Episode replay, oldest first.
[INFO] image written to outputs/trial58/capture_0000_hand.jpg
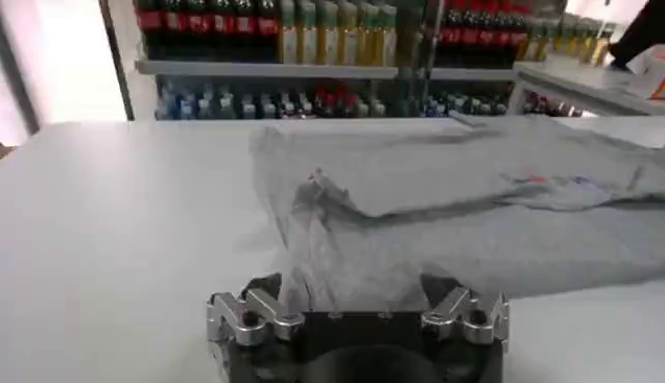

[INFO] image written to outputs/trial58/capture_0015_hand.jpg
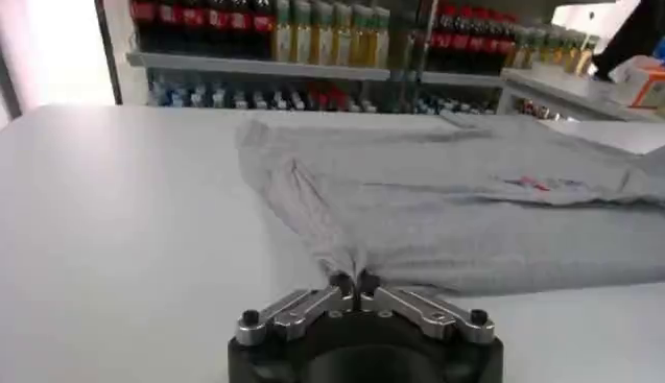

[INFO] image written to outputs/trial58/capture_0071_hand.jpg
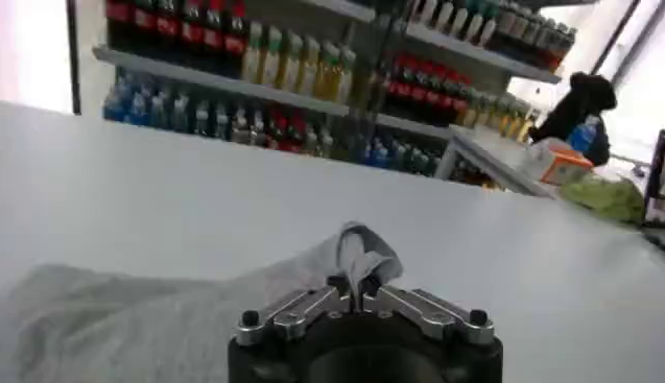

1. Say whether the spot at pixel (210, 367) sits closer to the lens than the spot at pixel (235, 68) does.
yes
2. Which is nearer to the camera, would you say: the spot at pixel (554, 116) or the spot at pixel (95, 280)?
the spot at pixel (95, 280)
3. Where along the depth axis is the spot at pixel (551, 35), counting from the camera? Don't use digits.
one thousand five hundred thirteen millimetres
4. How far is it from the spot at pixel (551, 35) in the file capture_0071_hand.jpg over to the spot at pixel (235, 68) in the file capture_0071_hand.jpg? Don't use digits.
one thousand three hundred sixty-five millimetres
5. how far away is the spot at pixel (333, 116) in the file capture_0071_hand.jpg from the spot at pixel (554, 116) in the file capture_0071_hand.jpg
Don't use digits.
nine hundred thirty-three millimetres
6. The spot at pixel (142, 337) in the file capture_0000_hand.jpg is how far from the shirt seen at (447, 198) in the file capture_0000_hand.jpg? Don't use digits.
two hundred seventy millimetres
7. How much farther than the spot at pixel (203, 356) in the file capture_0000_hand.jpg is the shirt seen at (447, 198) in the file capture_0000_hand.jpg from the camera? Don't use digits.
one hundred forty-seven millimetres
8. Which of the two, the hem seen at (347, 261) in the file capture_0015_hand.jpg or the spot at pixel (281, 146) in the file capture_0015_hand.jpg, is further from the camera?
the spot at pixel (281, 146) in the file capture_0015_hand.jpg
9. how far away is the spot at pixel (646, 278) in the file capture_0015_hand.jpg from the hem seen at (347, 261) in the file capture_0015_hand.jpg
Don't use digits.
two hundred forty-three millimetres
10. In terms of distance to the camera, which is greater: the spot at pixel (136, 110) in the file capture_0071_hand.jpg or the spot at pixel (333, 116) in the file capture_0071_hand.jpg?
the spot at pixel (333, 116) in the file capture_0071_hand.jpg
